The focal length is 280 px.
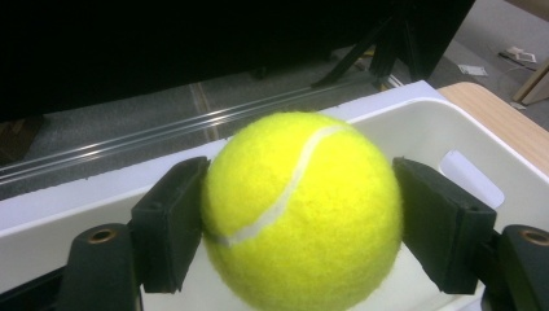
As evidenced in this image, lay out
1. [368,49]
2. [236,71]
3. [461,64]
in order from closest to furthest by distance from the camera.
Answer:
1. [236,71]
2. [368,49]
3. [461,64]

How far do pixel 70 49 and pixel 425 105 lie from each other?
1.071 metres

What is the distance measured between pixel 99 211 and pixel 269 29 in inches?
43.37

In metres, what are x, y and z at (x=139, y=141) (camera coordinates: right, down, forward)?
(-0.537, -0.053, 1.118)

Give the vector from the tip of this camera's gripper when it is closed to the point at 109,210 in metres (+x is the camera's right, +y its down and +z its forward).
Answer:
(-0.082, 0.018, 0.011)

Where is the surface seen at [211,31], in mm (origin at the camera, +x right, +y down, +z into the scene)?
(-226, -447, 1017)

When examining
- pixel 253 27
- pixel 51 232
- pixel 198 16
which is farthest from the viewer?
pixel 253 27

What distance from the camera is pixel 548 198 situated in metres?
0.136

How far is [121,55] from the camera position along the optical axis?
0.956 m

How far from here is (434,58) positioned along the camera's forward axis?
1.163 m

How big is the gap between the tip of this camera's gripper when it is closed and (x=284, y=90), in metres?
1.276

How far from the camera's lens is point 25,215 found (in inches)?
8.31

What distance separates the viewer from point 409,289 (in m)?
0.187

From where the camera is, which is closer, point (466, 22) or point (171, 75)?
point (171, 75)

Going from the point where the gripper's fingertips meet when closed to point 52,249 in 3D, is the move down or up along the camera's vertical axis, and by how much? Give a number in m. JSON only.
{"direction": "down", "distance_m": 0.036}

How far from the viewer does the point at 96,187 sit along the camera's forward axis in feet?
0.752

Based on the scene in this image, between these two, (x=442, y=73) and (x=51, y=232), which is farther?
(x=442, y=73)

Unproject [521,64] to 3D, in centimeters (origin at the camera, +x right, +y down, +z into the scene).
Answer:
(137.3, -50.6, 155.3)

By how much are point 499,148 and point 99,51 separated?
109.1 centimetres

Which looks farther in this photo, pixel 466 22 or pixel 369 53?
pixel 466 22

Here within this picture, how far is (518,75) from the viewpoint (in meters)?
1.489

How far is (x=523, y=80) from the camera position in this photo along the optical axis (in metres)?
1.454

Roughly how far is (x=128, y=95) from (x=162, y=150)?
25.0 cm

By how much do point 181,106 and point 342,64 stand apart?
0.755 meters

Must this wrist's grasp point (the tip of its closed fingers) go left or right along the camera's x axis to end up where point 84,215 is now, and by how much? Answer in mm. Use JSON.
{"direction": "left", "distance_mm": 90}

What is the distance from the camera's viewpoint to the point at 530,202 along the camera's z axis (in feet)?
0.471

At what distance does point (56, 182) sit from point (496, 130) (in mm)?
1253
